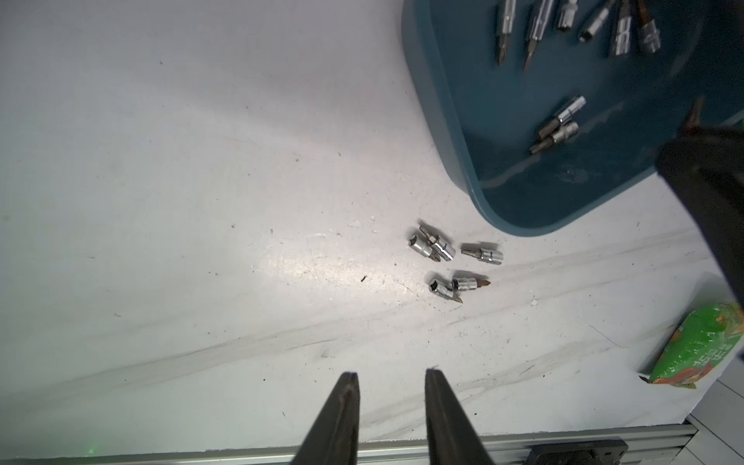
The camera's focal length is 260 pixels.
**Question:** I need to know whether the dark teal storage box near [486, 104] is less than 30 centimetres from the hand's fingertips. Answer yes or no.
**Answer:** yes

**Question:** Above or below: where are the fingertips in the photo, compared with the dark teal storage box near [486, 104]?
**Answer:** below

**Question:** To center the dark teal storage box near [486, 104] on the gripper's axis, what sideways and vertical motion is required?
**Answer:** right: 7.7 centimetres, up: 8.0 centimetres

